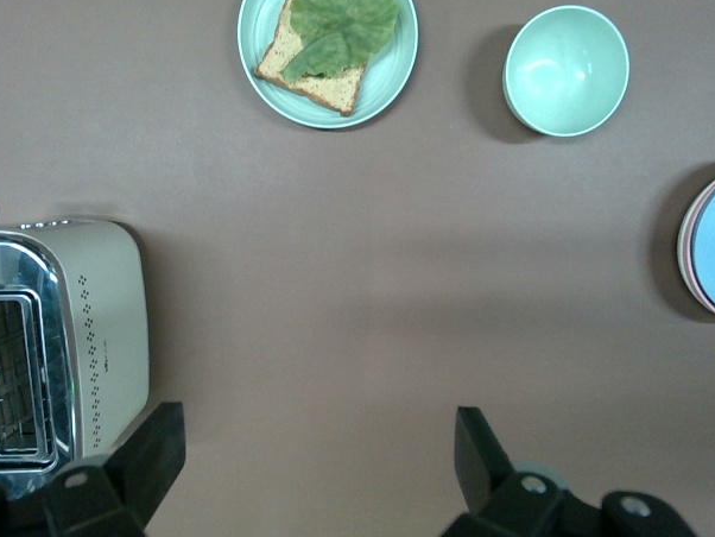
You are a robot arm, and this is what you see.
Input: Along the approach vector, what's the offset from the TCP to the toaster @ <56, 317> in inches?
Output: 8.5 inches.
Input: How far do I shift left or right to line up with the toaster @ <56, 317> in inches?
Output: 9.2 inches to the left.
